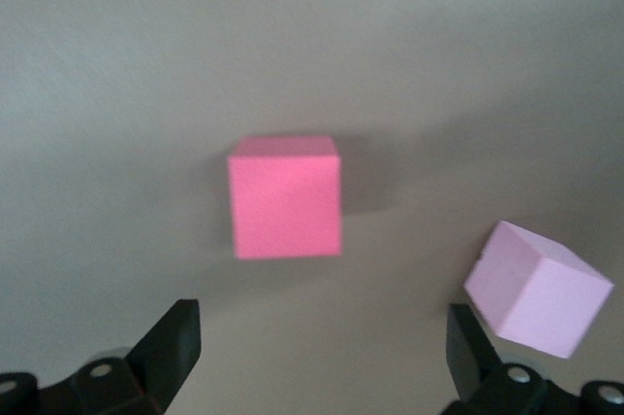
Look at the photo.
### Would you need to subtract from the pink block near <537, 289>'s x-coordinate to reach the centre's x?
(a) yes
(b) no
a

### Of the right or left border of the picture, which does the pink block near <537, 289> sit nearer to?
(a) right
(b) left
a

